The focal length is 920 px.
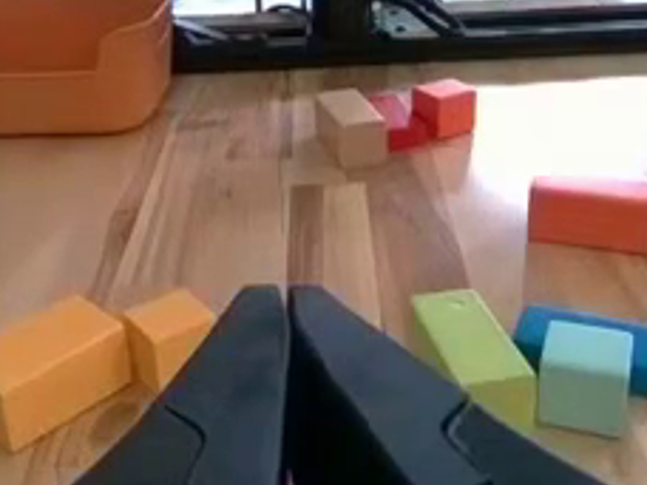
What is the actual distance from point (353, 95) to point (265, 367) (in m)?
0.527

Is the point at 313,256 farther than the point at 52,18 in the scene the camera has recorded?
No

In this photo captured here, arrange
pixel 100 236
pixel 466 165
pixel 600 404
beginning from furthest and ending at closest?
pixel 466 165 > pixel 100 236 > pixel 600 404

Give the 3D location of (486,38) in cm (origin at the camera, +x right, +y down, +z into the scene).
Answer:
(12.7, -16.3, 74.3)

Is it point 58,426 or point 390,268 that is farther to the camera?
point 390,268

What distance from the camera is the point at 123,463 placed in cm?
6.5

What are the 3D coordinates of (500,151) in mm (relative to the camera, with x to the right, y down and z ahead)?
(107, -57, 587)

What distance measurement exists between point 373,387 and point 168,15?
612 millimetres

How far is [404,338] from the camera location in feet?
1.359

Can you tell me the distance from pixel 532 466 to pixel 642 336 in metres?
0.328

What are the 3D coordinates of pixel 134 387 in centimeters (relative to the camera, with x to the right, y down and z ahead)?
(-7.9, 6.0, 38.3)

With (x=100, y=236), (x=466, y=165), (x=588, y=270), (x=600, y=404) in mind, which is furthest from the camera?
(x=466, y=165)

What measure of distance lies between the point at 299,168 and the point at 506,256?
15.3cm

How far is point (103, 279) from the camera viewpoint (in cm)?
46.0

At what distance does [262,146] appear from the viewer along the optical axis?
0.606 metres

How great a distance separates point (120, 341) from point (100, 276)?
0.100 m

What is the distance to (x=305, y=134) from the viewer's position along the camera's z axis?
2.030 feet

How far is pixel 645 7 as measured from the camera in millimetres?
807

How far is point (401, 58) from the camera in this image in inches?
29.29

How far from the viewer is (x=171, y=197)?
540 mm

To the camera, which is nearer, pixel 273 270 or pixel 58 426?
pixel 58 426

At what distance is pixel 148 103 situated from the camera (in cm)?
63.4
